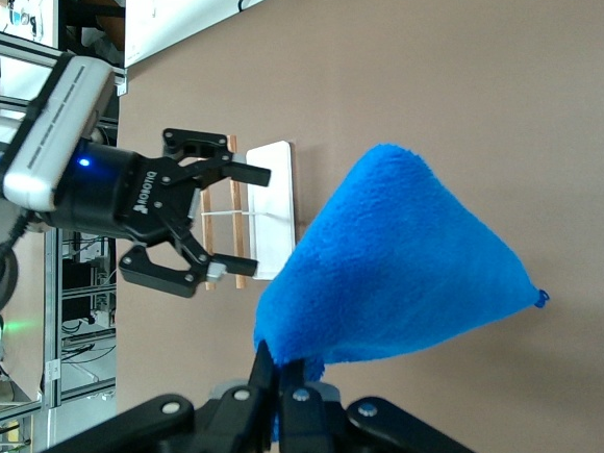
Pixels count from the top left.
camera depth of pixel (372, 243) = 12.4cm
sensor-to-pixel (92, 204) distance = 31.9cm
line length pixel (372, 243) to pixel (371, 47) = 53.2cm
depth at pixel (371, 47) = 57.8cm
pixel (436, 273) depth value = 13.8cm
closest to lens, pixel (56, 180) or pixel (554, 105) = Pixel (56, 180)
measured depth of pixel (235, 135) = 74.3cm
